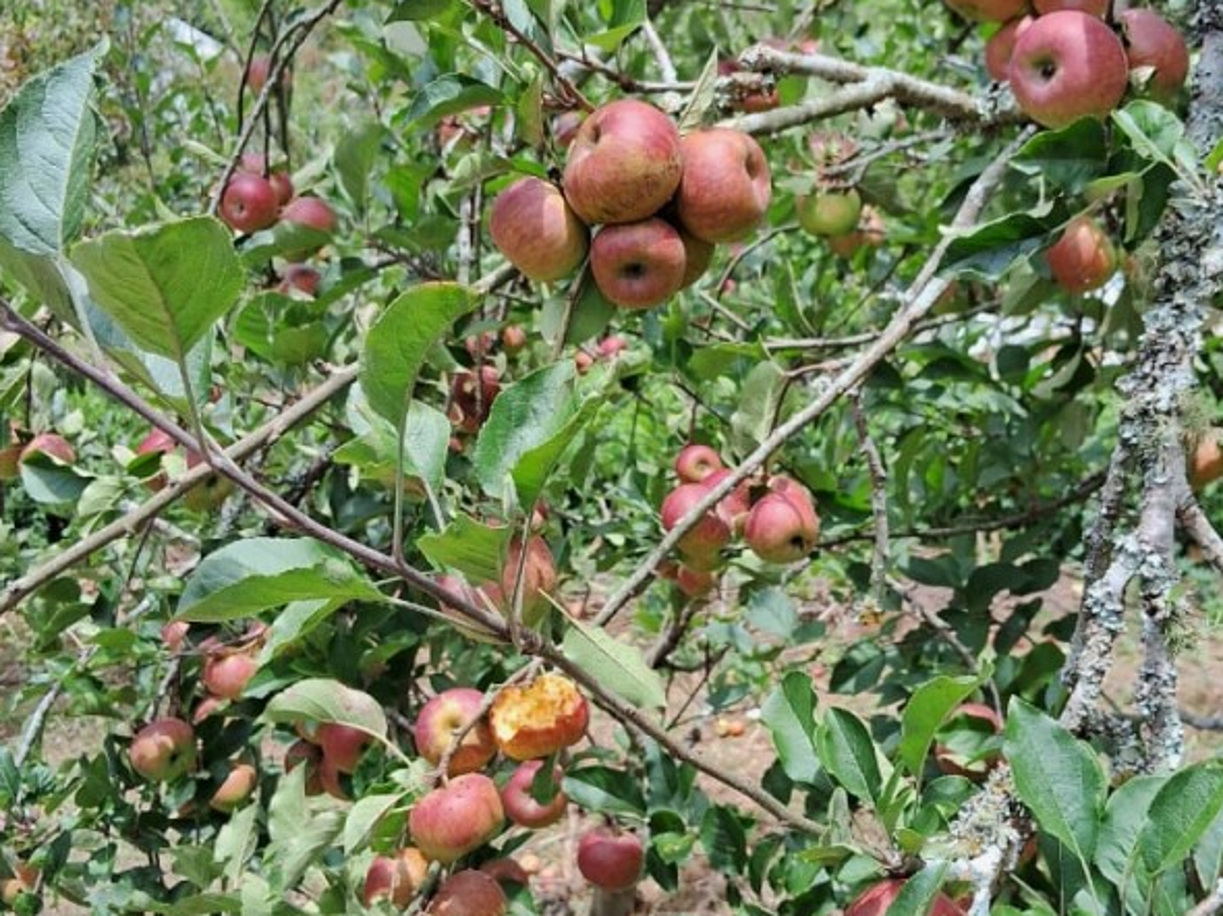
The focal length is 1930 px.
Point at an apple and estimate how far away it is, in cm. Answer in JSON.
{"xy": [622, 164], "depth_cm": 91.9}
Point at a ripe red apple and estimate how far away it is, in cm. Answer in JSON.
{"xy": [1068, 69], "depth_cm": 107.3}
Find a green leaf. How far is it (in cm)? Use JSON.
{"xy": [44, 158], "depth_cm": 75.4}
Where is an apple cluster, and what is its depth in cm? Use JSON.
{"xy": [635, 206], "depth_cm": 93.6}
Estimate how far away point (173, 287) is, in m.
0.737
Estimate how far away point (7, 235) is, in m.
0.749
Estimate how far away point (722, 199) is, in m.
0.952
